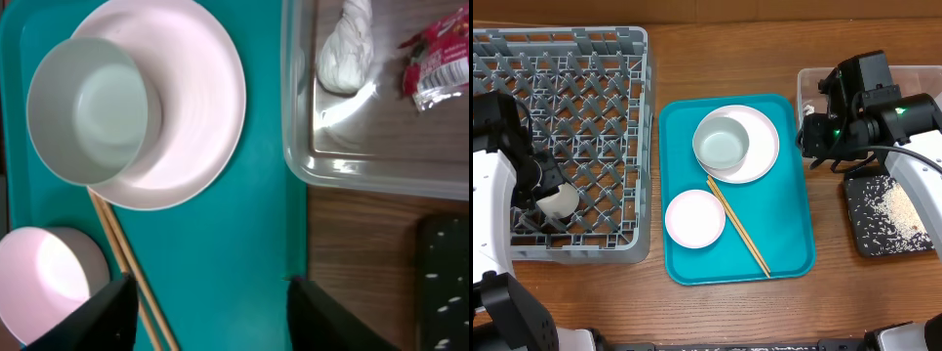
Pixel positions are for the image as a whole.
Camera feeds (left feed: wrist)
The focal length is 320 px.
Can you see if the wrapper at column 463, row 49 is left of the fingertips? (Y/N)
N
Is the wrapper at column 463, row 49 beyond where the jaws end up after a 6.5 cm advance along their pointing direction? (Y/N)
Y
